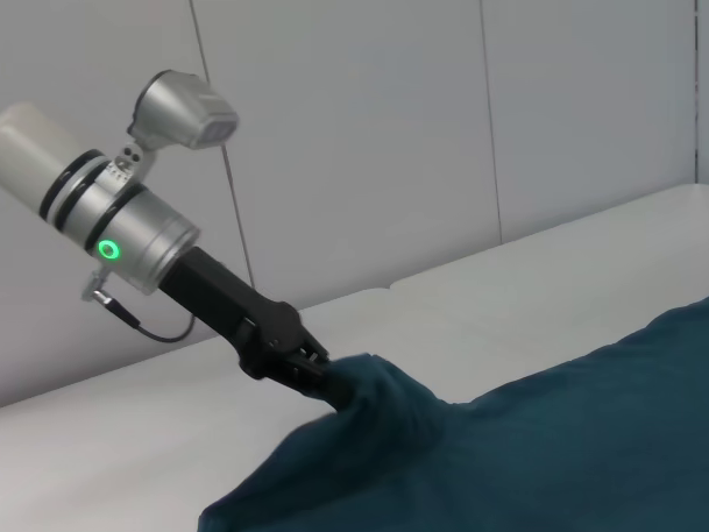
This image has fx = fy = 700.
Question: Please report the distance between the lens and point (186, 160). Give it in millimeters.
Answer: Point (186, 160) sits about 805 mm away.

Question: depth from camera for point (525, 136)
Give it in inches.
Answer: Maybe 39.6 in.

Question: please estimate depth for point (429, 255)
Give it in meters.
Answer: Point (429, 255) sits about 0.993 m away.

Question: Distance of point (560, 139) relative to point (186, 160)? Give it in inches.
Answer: Best guess: 21.6 in.

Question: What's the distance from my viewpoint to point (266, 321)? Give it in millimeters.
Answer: 529 mm from the camera.

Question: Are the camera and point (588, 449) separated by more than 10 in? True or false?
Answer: True

